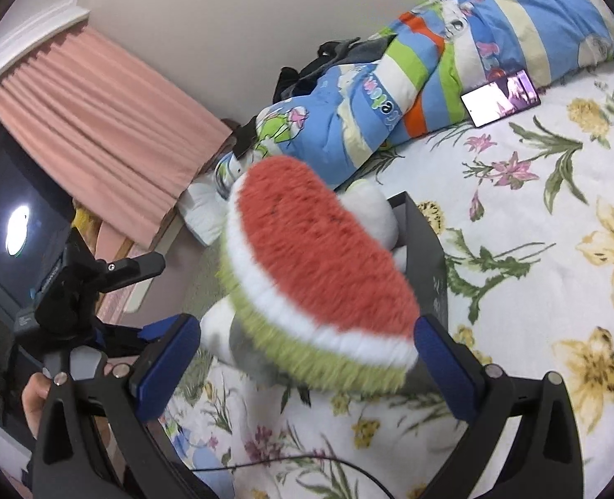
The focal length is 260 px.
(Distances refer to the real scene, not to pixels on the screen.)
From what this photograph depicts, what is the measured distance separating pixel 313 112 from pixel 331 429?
23.71 inches

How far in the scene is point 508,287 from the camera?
0.695ft

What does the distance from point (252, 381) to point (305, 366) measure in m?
0.385

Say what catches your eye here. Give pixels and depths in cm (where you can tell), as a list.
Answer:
- floral sheet [534, 221]
- lit phone [499, 97]: 29.6 cm
- black cable [322, 458]
- black box [424, 258]: 24.4 cm

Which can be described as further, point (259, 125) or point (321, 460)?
point (259, 125)

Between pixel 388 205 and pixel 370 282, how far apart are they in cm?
15.9

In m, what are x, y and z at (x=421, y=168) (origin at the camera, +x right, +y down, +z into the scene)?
(0.221, -0.156, 0.439)

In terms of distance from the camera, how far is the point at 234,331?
0.876ft

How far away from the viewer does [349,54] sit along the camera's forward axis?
0.679 meters

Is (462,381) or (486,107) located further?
(486,107)

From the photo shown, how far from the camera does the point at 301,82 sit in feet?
2.553

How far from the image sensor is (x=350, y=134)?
1.578ft

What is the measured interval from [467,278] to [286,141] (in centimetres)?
46.2

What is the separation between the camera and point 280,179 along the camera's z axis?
0.668 feet

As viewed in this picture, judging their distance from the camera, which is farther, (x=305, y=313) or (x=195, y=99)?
(x=195, y=99)

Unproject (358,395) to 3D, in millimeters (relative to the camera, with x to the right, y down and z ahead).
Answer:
(65, 188, 283)

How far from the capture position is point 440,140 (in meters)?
0.429

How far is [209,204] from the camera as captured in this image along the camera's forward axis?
106.9 centimetres
